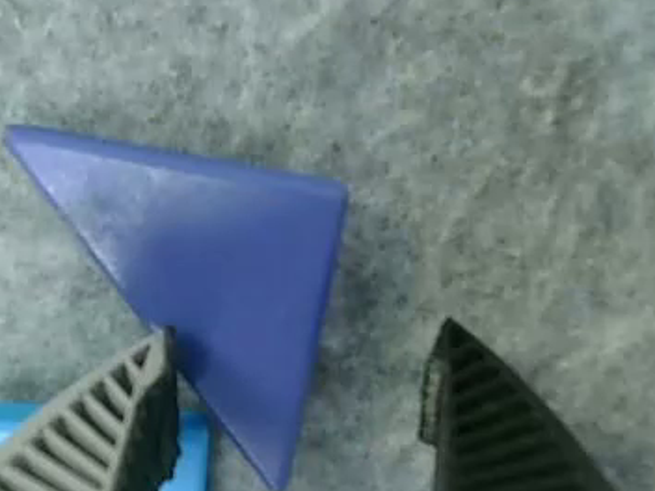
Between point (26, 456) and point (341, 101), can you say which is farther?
point (341, 101)

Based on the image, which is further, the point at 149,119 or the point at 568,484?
the point at 149,119

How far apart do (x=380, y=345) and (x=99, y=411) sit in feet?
0.137

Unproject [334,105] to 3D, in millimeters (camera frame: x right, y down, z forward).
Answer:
(1, -19, 112)

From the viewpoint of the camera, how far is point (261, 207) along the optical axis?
0.104 m

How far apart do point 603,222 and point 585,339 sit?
17 mm

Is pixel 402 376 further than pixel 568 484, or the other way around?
pixel 402 376

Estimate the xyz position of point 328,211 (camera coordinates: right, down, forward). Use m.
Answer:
(0.000, -0.004, 0.105)

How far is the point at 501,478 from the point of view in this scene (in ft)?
0.286

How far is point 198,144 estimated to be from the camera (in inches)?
4.37

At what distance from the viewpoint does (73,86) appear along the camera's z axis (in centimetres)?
10.8

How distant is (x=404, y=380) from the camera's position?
12.0 cm

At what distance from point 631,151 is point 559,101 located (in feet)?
0.040

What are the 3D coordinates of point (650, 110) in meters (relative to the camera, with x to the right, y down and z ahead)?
(0.043, -0.018, 0.117)

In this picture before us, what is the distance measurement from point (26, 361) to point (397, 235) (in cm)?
5.4

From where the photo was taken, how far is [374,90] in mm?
112

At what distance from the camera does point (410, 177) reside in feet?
0.377

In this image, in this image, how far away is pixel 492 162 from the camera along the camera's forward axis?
0.380 ft

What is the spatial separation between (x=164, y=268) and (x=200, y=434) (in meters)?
0.025

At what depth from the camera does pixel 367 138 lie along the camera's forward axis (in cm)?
11.3

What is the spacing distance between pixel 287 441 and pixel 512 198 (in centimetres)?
4.5
